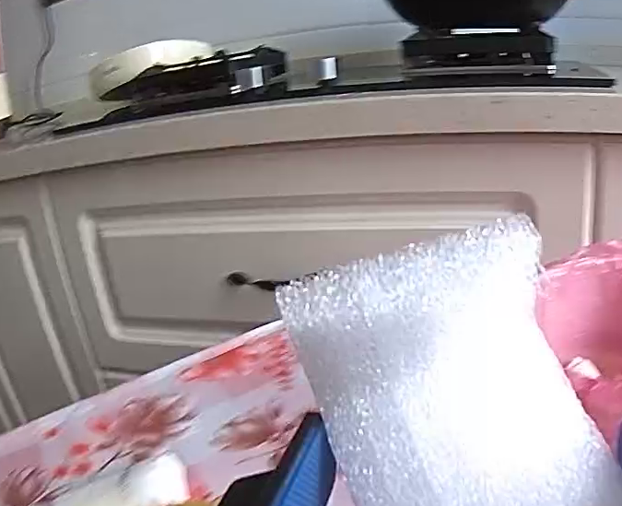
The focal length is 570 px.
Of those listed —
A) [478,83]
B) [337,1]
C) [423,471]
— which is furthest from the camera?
[337,1]

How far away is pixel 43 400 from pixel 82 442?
0.69 metres

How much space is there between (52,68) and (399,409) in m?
1.60

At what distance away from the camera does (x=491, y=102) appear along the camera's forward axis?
20.11 inches

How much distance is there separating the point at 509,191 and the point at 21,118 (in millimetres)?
1442

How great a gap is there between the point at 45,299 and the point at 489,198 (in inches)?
28.65

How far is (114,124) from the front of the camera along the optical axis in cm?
71.2

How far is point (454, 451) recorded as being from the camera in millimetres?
101

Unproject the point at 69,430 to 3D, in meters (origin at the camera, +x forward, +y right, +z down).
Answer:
(0.445, -0.217, 0.144)

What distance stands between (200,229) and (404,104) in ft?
1.02

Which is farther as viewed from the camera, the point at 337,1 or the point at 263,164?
the point at 337,1

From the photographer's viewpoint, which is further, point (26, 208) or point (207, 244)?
point (26, 208)

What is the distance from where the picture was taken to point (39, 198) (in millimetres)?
804

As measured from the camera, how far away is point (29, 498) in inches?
14.48

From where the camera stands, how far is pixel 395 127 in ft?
1.82

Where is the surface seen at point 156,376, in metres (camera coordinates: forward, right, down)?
(0.507, -0.148, 0.109)

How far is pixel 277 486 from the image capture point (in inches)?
3.68

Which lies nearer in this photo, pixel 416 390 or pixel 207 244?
pixel 416 390

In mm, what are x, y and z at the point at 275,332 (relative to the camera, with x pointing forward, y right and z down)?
(553, -35, 76)

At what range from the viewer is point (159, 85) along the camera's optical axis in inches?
35.27

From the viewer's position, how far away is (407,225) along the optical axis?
62.0cm

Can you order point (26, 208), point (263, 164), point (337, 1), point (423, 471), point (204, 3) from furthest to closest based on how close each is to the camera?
1. point (204, 3)
2. point (337, 1)
3. point (26, 208)
4. point (263, 164)
5. point (423, 471)
